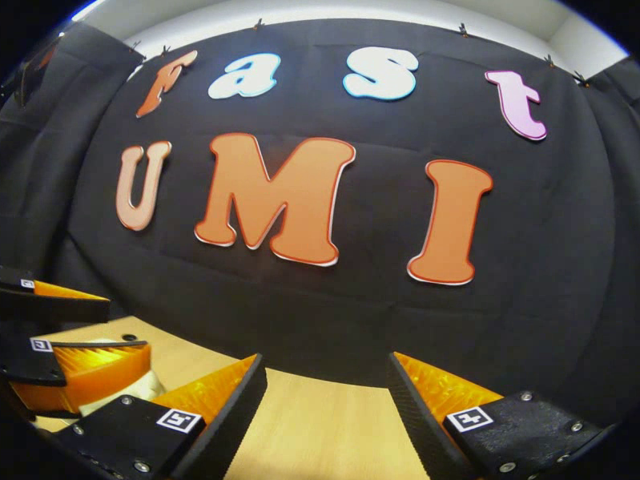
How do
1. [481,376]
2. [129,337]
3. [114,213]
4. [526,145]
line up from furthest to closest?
1. [114,213]
2. [129,337]
3. [481,376]
4. [526,145]

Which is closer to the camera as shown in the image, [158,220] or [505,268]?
[505,268]

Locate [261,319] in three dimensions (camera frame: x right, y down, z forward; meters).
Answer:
(-0.143, 0.218, 0.590)

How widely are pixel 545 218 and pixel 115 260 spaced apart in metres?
1.243

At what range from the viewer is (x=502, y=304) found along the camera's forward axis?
47.2 centimetres

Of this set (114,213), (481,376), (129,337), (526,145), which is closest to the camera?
(526,145)

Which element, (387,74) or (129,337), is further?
(129,337)

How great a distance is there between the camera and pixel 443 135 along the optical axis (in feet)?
1.565

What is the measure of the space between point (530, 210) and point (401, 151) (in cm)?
34.1

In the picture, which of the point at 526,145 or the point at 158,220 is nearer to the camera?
the point at 526,145

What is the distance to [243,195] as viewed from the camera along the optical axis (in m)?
0.562

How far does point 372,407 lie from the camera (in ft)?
1.618

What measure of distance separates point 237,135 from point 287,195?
232mm

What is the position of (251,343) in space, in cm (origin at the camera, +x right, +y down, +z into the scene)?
(-18.0, 30.5, 61.1)

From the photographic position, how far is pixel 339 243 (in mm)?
530

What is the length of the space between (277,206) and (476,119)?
20.36 inches

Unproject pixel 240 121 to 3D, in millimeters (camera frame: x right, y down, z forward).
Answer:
(-204, -345, 578)

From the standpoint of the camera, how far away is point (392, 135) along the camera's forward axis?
0.501 meters

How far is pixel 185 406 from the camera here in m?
0.076

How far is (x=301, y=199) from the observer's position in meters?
0.537

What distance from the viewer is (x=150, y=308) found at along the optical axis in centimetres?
66.1

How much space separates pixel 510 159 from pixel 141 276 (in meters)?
1.053

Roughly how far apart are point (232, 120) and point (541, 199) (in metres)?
0.801
